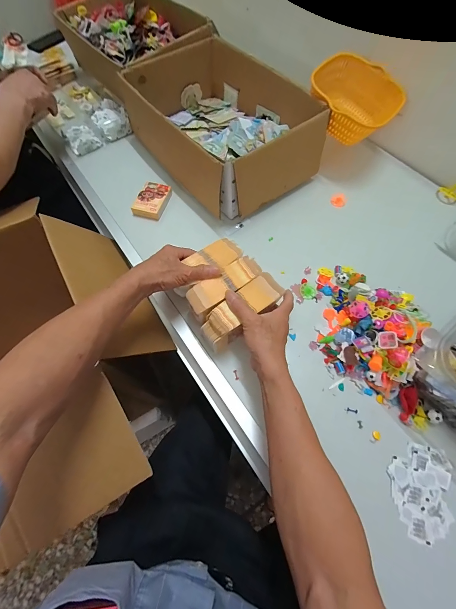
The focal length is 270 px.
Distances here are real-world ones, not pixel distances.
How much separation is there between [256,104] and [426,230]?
0.551 metres

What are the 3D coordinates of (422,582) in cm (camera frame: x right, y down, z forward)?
(29.1, 41.4, 39.8)

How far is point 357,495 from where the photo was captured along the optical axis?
0.410 metres

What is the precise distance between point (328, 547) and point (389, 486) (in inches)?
7.93

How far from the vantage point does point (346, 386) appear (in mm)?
459

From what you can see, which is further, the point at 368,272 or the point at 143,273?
the point at 368,272

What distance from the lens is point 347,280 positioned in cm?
54.2

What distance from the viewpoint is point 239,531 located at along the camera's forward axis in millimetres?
471

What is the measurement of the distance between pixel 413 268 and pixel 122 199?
78.0 centimetres

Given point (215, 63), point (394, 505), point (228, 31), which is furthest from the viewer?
point (228, 31)

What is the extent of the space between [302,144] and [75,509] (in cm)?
74.0

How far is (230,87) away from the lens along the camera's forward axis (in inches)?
30.88

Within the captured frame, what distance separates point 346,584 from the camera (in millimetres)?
239

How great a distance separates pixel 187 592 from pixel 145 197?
0.675 m

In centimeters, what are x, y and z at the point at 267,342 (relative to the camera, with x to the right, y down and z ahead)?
(5.5, 5.3, 37.4)

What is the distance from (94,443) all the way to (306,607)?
29.8 centimetres

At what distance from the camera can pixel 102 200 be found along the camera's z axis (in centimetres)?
69.5

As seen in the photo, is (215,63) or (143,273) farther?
(215,63)

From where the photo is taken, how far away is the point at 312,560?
26.1 cm

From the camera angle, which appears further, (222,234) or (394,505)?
(222,234)

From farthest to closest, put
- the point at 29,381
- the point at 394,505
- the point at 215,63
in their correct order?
the point at 215,63 > the point at 394,505 > the point at 29,381

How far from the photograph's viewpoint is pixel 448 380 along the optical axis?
0.405 metres

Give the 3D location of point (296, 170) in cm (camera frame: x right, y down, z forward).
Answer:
(15.8, -30.9, 61.7)
